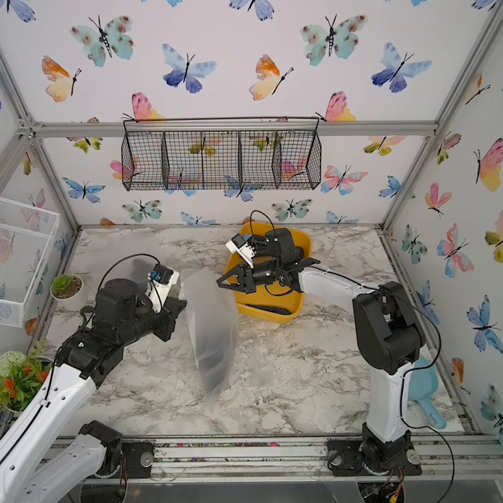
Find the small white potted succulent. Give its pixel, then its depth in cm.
(64, 289), 94.7 cm
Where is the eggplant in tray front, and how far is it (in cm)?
(283, 311), 96.1 cm
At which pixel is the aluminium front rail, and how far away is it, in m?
(292, 460), 0.764 m
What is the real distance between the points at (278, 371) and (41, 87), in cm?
100.1
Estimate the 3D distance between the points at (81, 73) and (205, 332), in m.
0.74
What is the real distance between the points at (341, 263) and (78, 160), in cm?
92.8
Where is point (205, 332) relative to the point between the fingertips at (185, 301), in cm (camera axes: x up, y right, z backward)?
-7.9, 4.3, -4.3
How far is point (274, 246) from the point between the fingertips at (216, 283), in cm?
18.3
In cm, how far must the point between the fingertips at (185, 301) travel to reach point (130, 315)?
18.5
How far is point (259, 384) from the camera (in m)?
0.87
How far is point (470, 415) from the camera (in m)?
0.86
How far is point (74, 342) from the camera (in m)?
0.53
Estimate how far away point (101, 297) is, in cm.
53.6
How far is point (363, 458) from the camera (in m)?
0.73
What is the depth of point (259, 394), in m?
0.85
